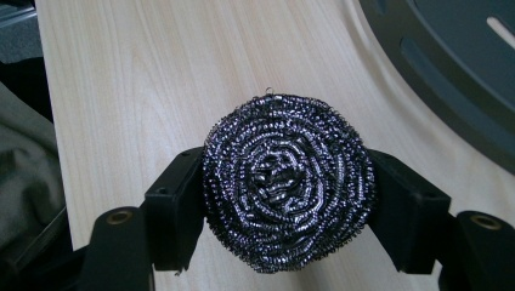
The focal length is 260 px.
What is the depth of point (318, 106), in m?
0.073
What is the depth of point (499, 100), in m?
0.122
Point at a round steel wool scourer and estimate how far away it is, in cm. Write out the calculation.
Location: (290, 192)
Endpoints: (209, 224), (359, 137)
Span in the image = sqrt((359 - 209)^2 + (224 - 137)^2) = 173 px
Real span ≈ 4.9 cm
Distance = focal length * real span / span in the image = 260 * 4.9 / 173 = 7.4 cm
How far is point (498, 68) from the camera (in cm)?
16.3
